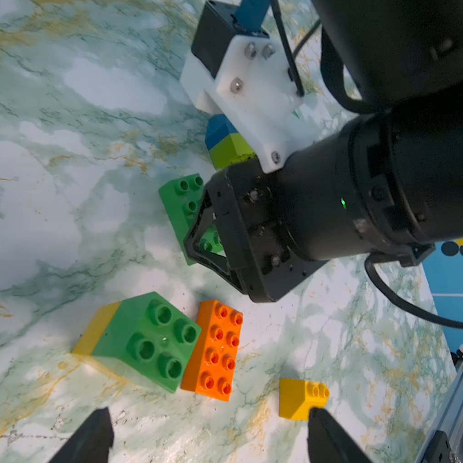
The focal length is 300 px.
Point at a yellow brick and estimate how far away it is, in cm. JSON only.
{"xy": [302, 395], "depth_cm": 26.1}
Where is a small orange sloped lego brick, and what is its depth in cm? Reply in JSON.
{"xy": [209, 374], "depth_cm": 21.4}
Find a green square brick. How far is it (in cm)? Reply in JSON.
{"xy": [148, 338], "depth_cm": 13.0}
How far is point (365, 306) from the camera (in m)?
0.410
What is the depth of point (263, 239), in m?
0.147
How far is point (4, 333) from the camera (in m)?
0.165
